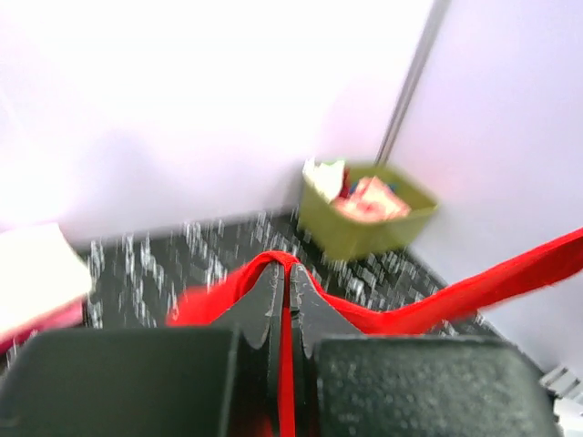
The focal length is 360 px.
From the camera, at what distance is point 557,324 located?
0.84m

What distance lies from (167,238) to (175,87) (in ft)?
1.26

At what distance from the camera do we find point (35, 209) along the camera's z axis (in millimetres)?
745

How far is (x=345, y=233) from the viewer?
921mm

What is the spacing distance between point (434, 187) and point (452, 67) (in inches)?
13.01

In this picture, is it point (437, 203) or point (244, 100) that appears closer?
point (244, 100)

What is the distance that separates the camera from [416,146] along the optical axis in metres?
1.09

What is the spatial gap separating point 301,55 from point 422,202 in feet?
1.87

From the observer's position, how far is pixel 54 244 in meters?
0.72

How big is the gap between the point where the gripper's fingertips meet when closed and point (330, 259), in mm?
851

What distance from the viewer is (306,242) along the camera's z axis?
102.7cm

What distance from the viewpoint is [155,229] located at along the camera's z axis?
3.088 ft

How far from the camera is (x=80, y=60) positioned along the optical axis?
0.62m

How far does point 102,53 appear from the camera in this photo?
63.0 cm

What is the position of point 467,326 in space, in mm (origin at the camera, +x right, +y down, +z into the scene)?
(446, 267, 900)

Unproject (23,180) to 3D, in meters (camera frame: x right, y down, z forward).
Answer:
(-0.535, -0.082, 0.696)

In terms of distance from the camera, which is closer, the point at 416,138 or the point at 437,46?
the point at 437,46

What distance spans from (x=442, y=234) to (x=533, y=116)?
1.303ft

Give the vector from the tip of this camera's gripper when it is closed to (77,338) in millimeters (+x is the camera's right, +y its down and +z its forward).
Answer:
(-18, -8, -116)

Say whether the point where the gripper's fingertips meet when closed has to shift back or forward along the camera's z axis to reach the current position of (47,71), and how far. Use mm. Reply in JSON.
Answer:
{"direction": "forward", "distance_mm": 457}

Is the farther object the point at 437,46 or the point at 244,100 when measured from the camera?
the point at 437,46

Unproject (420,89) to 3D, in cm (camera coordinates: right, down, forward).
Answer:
(37.3, -38.7, 103.4)

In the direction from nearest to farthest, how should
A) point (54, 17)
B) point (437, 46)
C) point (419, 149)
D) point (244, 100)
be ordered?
1. point (54, 17)
2. point (244, 100)
3. point (437, 46)
4. point (419, 149)

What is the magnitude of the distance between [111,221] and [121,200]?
0.211ft

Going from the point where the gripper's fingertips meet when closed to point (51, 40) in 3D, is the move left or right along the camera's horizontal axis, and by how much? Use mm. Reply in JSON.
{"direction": "left", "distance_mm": 399}

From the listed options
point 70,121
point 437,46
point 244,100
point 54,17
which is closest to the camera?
point 54,17

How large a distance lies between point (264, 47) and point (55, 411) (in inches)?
33.40
